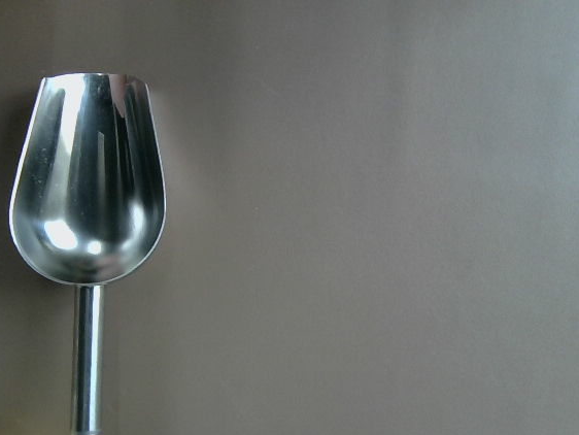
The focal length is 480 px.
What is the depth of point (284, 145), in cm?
35.0
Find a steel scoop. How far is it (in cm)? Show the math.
Location: (88, 197)
Opposite edges: (12, 234), (140, 265)
Size in the image = sqrt((140 - 12)^2 + (265 - 234)^2) = 132 px
Physical size ≈ 8.2 cm
Distance from the camera = focal length * physical size / size in the image = 480 * 8.2 / 132 = 29.8 cm
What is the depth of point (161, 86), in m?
0.34
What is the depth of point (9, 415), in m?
0.35
